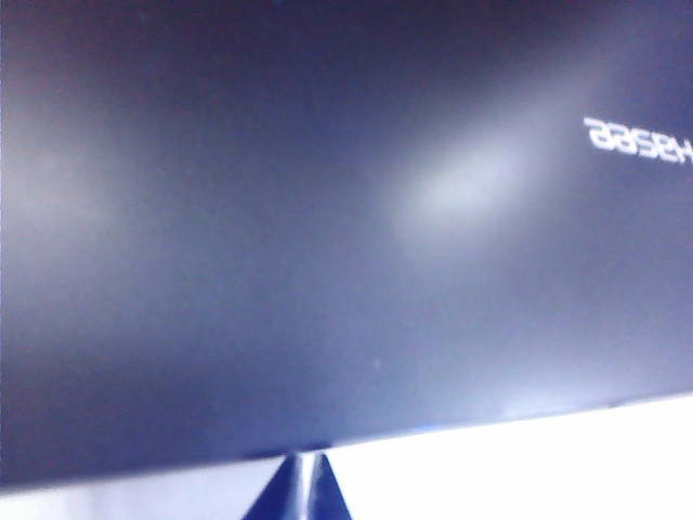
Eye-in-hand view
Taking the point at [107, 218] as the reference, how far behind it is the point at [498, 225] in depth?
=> About 3.1 centimetres.
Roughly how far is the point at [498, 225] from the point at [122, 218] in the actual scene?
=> About 7.6 centimetres.
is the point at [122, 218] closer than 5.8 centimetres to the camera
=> No.
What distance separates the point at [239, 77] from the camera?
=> About 9.9 centimetres.
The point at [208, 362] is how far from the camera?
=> About 7.7 centimetres.
